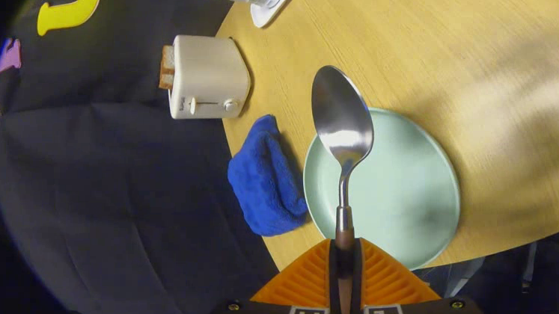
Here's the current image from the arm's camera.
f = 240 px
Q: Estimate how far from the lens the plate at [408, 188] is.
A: around 21.0 cm
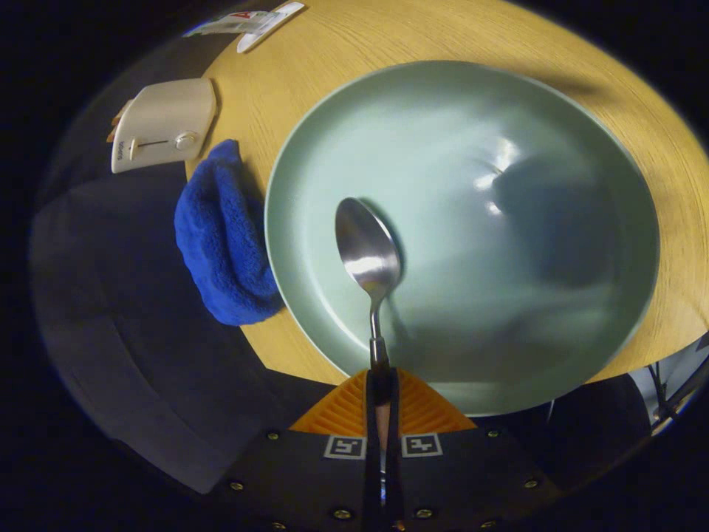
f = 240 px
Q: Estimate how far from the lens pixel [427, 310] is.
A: around 12.4 cm
